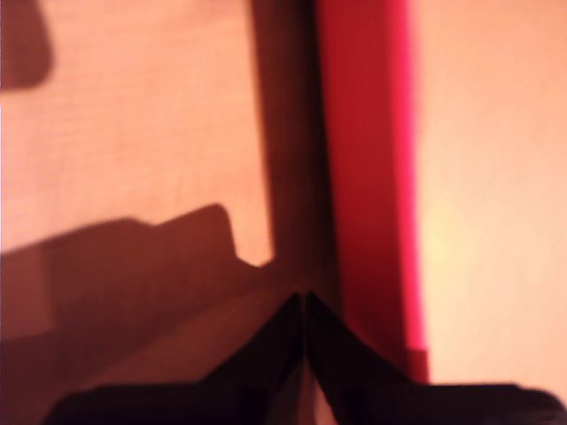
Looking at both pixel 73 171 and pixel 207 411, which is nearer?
pixel 207 411

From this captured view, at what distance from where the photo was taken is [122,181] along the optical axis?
107mm

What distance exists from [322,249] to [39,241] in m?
0.098

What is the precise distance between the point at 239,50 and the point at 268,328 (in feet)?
0.298

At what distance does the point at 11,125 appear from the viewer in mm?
89

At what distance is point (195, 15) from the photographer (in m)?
0.122

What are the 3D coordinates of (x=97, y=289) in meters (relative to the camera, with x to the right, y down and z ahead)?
(-0.050, 0.018, 0.102)

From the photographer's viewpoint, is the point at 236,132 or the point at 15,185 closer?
the point at 15,185

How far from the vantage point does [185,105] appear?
0.394 feet

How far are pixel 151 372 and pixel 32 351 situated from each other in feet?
0.102

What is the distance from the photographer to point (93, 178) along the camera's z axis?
10.2 centimetres

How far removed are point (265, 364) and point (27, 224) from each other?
0.205 ft

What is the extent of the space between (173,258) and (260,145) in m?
0.050

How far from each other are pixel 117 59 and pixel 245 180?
0.051 m

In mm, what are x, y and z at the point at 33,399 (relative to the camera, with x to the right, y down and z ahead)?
(-60, 41, 92)

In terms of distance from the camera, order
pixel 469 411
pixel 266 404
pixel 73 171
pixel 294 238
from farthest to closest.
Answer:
pixel 294 238
pixel 73 171
pixel 266 404
pixel 469 411

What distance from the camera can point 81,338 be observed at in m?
0.100

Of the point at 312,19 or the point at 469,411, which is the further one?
the point at 312,19

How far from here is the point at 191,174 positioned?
0.400 feet

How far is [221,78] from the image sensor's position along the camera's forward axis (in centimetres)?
12.9

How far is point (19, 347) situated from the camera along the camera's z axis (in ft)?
0.297

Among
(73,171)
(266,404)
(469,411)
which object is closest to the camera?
(469,411)

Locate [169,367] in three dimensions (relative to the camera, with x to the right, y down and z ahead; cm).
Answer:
(-3.6, 4.2, 11.6)
